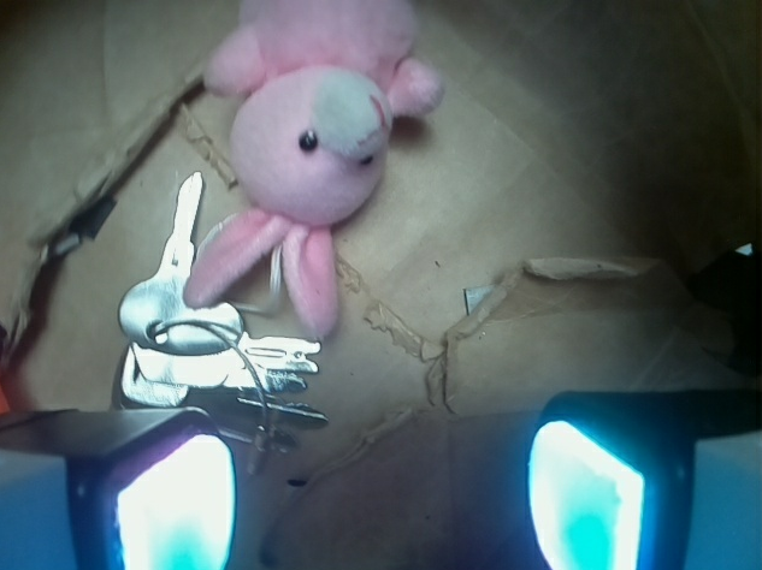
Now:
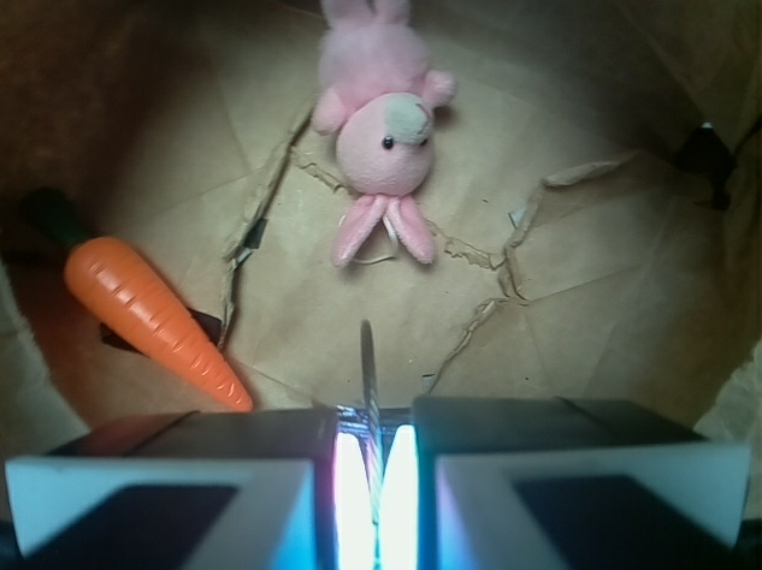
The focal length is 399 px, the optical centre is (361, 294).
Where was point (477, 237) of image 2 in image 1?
[412, 310]
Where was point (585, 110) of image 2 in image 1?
[599, 181]
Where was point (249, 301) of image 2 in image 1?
[63, 312]
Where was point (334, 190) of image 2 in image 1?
[228, 187]
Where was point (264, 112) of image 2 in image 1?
[157, 42]
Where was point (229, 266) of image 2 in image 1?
[36, 256]
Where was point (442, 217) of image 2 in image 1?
[373, 269]
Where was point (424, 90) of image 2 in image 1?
[392, 84]
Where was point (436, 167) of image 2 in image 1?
[382, 197]
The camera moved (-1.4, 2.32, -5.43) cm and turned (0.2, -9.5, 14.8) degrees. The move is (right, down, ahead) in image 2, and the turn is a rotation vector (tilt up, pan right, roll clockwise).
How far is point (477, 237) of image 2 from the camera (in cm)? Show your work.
Same point in image 1: (412, 310)
Lens distortion: small
With the camera's turn undone = (412, 310) rotated by (-0.2, 9.5, -14.8) degrees = (483, 289)
Shift in y = 289 - 237 = 52 px
Pixels from centre = 289 - 294 = -5 px
Depth = (focal length * move down - pixels from centre * move ahead) / shift = (399 * 2.32 - (-5) * (-5.43)) / 52 = (925.68 - 27.15) / 52 = 898.53 / 52 = 17.3 cm
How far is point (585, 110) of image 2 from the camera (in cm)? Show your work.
Same point in image 1: (599, 181)
Lens distortion: too large to triangulate
Estimated depth ~ 15.8 cm
